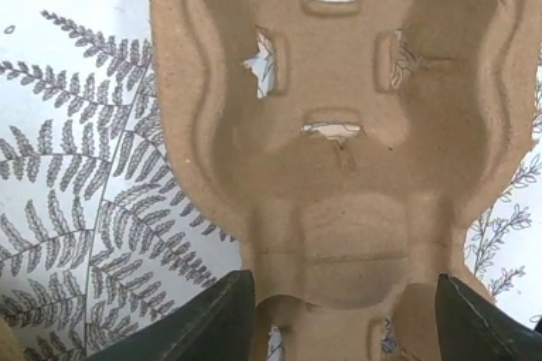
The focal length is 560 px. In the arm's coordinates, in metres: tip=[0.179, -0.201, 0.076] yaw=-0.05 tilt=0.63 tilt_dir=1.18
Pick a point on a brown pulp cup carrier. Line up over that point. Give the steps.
Brown pulp cup carrier: pixel (350, 179)
Going straight down, the gripper lands at: (332, 265)
Error right in the picture ≈ 0.008 m
Error up in the picture ≈ 0.023 m
Picture right, in the arm's axes = (cos(yaw), sin(yaw)) = (cos(-0.05), sin(-0.05)) = (0.999, -0.050)
Picture up, in the arm's axes = (-sin(yaw), cos(yaw)) = (0.050, 0.999)
Move = error right × picture right + error up × picture up = 0.008 × (0.999, -0.050) + 0.023 × (0.050, 0.999) = (0.009, 0.023) m
Target = tip + move = (0.179, -0.201) + (0.009, 0.023) = (0.188, -0.178) m
Distance to move = √(0.009² + 0.023²) = 0.025 m
Lined up before moving (within 0.02 m)? 0.025 ≥ 0.02, so no
